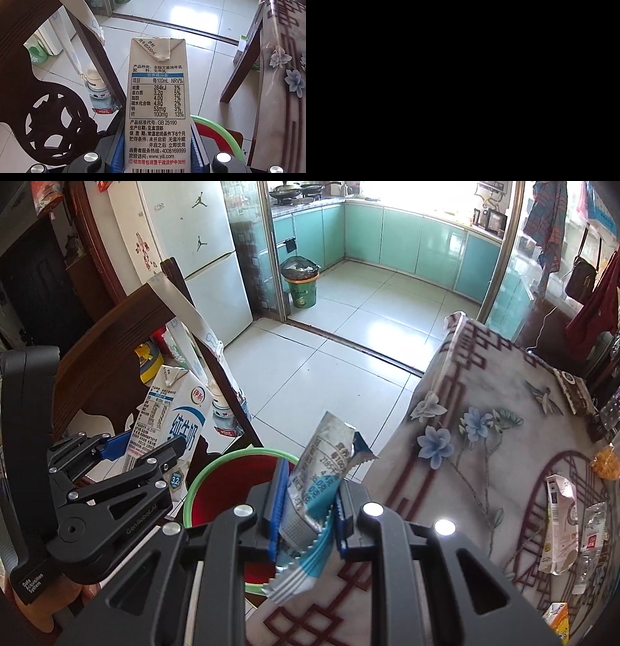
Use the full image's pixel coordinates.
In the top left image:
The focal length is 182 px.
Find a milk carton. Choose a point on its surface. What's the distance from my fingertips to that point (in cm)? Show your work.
Where the fingertips would meet: pixel (157, 126), depth ~ 13.1 cm
Milk carton: pixel (157, 125), depth ~ 9.8 cm
Ahead = object depth - fingertip depth = 9.8 - 13.1 = -3.3 cm
Right of the fingertips ~ 0.0 cm
Down from the fingertips ~ -0.9 cm
Distance = sqrt(ahead**2 + right**2 + down**2) = sqrt((-3.3)**2 + 0.0**2 + (-0.9)**2) = 3.4 cm
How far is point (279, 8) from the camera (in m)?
0.424
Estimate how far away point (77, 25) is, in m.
0.312
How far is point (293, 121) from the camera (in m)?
0.246
